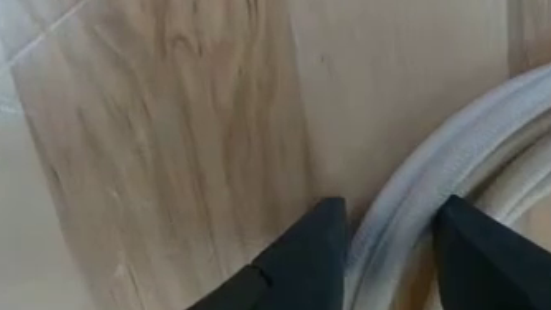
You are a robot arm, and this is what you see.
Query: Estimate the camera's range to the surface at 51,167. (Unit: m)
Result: Depth: 0.074 m.
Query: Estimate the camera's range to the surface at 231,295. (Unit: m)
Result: Depth: 0.068 m.
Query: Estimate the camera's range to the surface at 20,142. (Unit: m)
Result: Depth: 0.072 m.
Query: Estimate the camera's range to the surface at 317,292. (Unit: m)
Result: Depth: 0.072 m.
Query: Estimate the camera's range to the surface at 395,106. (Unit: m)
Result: Depth: 0.083 m.
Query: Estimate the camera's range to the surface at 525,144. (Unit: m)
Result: Depth: 0.093 m.
